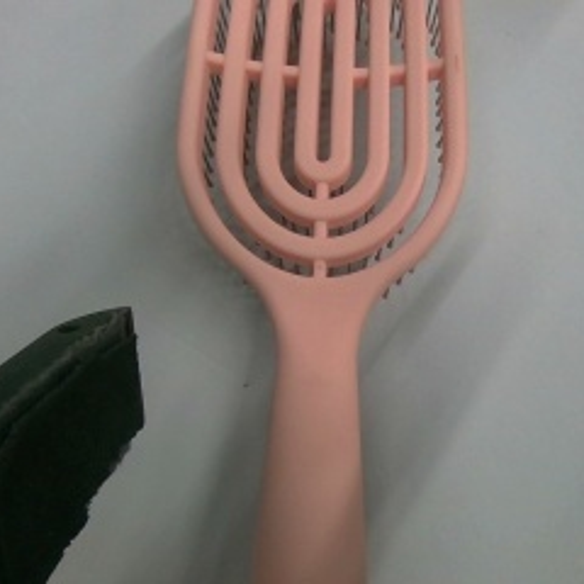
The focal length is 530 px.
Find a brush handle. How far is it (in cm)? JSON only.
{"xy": [310, 546], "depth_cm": 11.4}
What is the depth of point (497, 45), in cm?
19.1
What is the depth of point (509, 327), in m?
0.163
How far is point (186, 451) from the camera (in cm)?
14.4
